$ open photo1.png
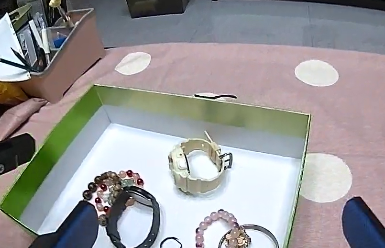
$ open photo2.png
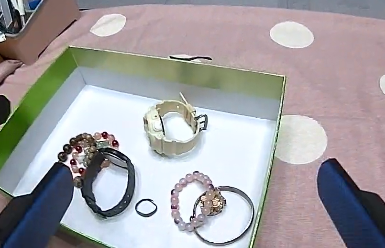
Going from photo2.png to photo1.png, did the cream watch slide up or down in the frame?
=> Down.
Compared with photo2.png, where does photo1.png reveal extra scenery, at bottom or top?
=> Top.
